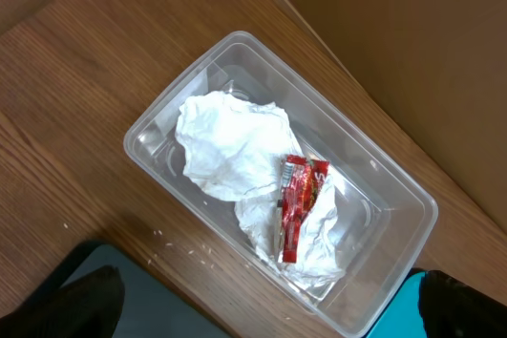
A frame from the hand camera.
How far to the side of the end effector does the red wrapper at x=296, y=204 lie? A rough figure will do.
right: 3cm
60cm forward along the gripper axis — would that still leave it short of the red wrapper at x=296, y=204?
no
